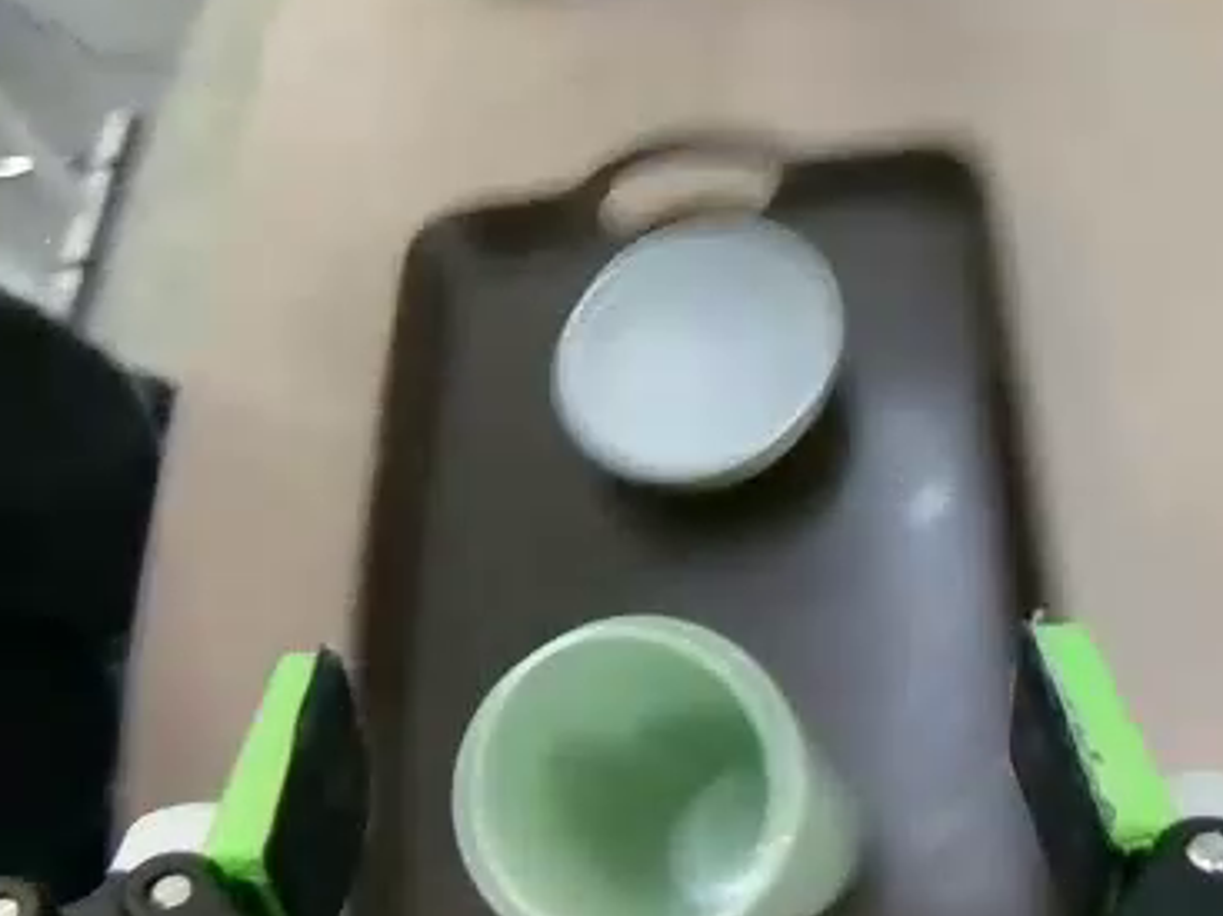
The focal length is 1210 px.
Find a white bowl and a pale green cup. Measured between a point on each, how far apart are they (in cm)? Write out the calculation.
White bowl: at (698, 361), depth ≈ 51.7 cm
Pale green cup: at (651, 814), depth ≈ 39.3 cm
Offset in the image plane ≈ 15.3 cm
Depth offset = 51.7 - 39.3 = 12.4 cm
Straight-line distance = √(offset in the image plane² + depth offset²) = √(15.3² + 12.4²) = 19.7 cm
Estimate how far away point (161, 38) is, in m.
2.264
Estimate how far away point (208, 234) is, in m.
2.003
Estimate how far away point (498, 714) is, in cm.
30.5
